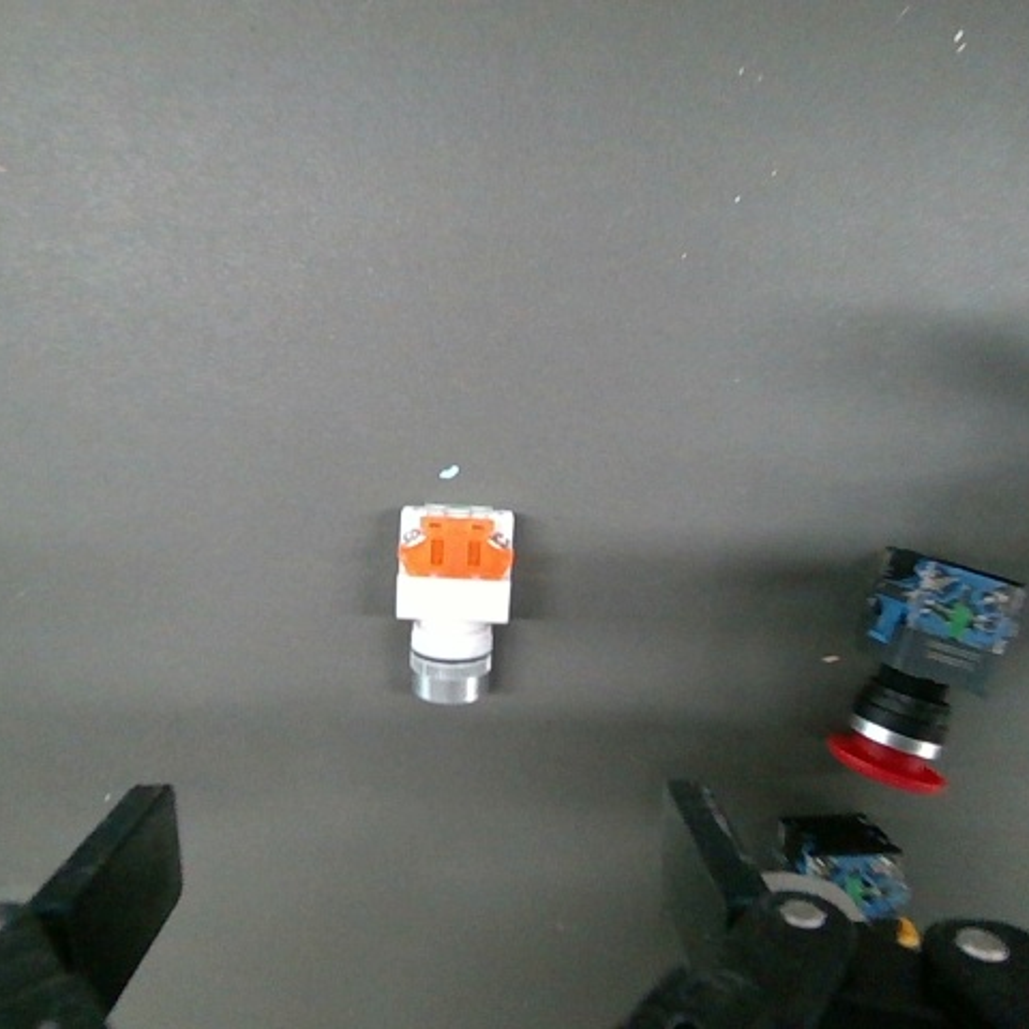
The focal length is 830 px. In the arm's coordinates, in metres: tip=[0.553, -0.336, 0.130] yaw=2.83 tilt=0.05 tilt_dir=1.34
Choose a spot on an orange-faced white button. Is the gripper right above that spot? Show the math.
Orange-faced white button: at (453, 601)
Spot straight below the gripper: (443, 667)
Gap right in the image ≈ 0.004 m
Gap up in the image ≈ 0.023 m
Image right, in the arm's axes = (cos(yaw), sin(yaw)) = (cos(2.83), sin(2.83)) = (-0.952, 0.307)
Image up, in the arm's axes = (-sin(yaw), cos(yaw)) = (-0.307, -0.952)
Move = gap right × image right + gap up × image up = 0.004 × (-0.952, 0.307) + 0.023 × (-0.307, -0.952) = (-0.011, -0.021) m
Goal = tip + move = (0.553, -0.336) + (-0.011, -0.021) = (0.542, -0.357) m
Distance to move = √((-0.011)² + (-0.021)²) = 0.024 m
Lined up (within 0.02 m)? 0.024 ≥ 0.02, so no
